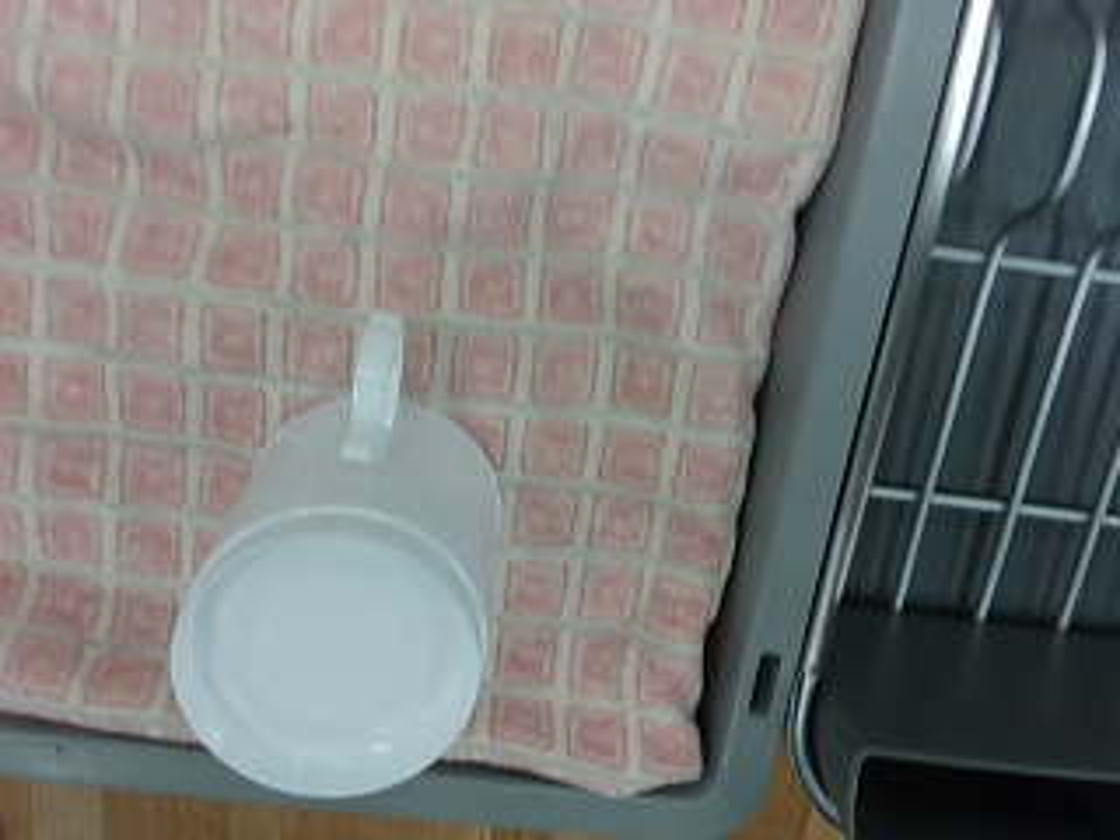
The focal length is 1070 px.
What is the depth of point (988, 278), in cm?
33.9
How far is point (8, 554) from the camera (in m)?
0.310
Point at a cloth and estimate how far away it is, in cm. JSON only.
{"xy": [565, 183], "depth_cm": 28.5}
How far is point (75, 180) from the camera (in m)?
0.285
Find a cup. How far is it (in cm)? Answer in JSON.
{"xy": [327, 649], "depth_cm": 23.4}
